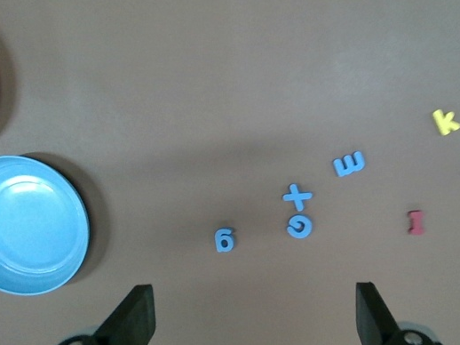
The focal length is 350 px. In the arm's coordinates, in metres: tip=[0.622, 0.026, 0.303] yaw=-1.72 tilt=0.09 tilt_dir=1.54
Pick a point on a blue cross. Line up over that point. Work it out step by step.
Blue cross: at (295, 196)
Going straight down, the gripper lands at: (287, 180)
Gap right in the picture ≈ 0.010 m
Gap up in the picture ≈ -0.022 m
Picture right, in the arm's axes = (cos(yaw), sin(yaw)) = (cos(-1.72), sin(-1.72)) = (-0.149, -0.989)
Picture up, in the arm's axes = (-sin(yaw), cos(yaw)) = (0.989, -0.149)
Move = gap right × picture right + gap up × picture up = 0.010 × (-0.149, -0.989) + (-0.022) × (0.989, -0.149) = (-0.023, -0.007) m
New position = tip + move = (0.622, 0.026) + (-0.023, -0.007) = (0.599, 0.019) m
Distance to move = √((-0.023)² + (-0.007)²) = 0.024 m
Lined up to begin with (within 0.02 m)? 0.024 ≥ 0.02, so no
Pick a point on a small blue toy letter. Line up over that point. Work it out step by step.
Small blue toy letter: at (345, 166)
Going straight down, the gripper lands at: (287, 180)
Gap right in the picture ≈ 0.076 m
Gap up in the picture ≈ 0.019 m
Picture right, in the arm's axes = (cos(yaw), sin(yaw)) = (cos(-1.72), sin(-1.72)) = (-0.149, -0.989)
Picture up, in the arm's axes = (-sin(yaw), cos(yaw)) = (0.989, -0.149)
Move = gap right × picture right + gap up × picture up = 0.076 × (-0.149, -0.989) + 0.019 × (0.989, -0.149) = (0.007, -0.078) m
New position = tip + move = (0.622, 0.026) + (0.007, -0.078) = (0.629, -0.052) m
Distance to move = √(0.007² + (-0.078)²) = 0.078 m
Lined up to begin with (within 0.02 m)? 0.078 ≥ 0.02, so no
